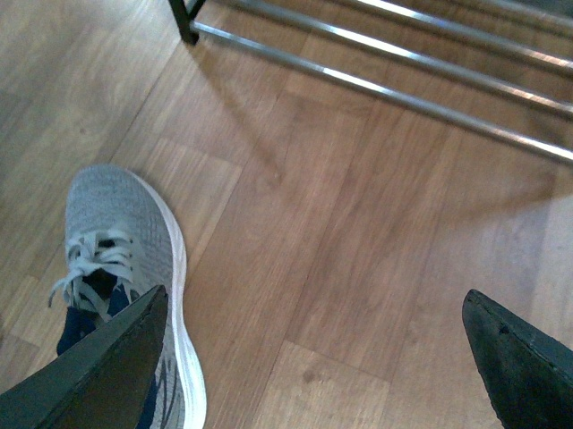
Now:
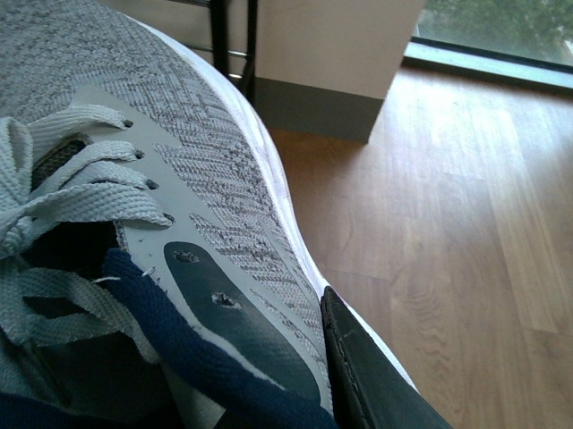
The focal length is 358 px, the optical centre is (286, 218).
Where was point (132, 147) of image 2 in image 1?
moved
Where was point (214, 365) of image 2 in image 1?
moved
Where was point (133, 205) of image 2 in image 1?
moved
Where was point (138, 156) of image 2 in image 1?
moved
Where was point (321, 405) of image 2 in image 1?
on the gripper
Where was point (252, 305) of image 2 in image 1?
moved
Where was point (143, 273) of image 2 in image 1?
moved
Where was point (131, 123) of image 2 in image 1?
moved
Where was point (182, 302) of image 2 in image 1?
moved
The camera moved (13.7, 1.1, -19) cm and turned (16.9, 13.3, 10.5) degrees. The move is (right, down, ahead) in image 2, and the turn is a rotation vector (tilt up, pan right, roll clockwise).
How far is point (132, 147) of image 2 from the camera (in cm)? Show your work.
Same point in image 1: it moved, so can't triangulate
Depth by eye ~ 9.7 cm
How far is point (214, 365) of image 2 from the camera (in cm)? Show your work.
Same point in image 1: it moved, so can't triangulate
Depth by eye ~ 6.1 cm
